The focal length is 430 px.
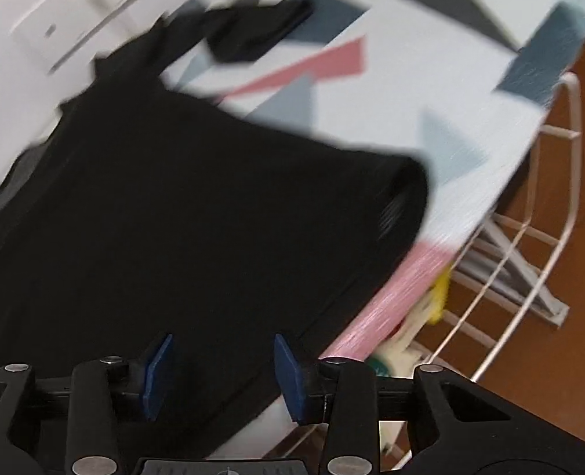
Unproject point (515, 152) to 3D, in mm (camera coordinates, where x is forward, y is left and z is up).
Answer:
(200, -117, 43)

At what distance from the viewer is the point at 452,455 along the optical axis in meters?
0.060

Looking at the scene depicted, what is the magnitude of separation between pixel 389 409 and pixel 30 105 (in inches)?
26.37

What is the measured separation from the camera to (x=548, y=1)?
25.6cm

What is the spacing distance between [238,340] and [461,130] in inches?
6.35

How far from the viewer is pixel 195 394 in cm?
18.8

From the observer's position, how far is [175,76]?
43.1cm

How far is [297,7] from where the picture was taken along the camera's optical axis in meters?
0.403

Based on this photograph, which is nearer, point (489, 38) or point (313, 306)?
point (313, 306)

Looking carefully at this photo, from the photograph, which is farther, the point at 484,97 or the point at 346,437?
the point at 484,97

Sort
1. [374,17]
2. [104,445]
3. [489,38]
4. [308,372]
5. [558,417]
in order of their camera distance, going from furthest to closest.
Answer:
[558,417]
[374,17]
[489,38]
[308,372]
[104,445]

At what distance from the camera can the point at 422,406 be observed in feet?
0.264

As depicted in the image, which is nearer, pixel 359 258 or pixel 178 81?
pixel 359 258

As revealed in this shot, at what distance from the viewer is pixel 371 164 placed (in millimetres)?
230

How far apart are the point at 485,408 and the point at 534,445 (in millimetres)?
17

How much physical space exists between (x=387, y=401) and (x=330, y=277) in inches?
4.37

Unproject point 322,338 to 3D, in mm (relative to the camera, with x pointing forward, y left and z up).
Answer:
(185, -14, -43)

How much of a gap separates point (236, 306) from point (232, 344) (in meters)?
0.020

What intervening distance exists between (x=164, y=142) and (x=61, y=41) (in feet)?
1.253

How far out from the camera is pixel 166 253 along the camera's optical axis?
0.840 feet

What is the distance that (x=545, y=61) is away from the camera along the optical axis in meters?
0.222

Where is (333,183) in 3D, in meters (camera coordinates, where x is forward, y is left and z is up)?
(0.234, -0.023, 0.029)

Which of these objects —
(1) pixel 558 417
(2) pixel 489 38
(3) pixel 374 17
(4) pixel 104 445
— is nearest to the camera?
(4) pixel 104 445
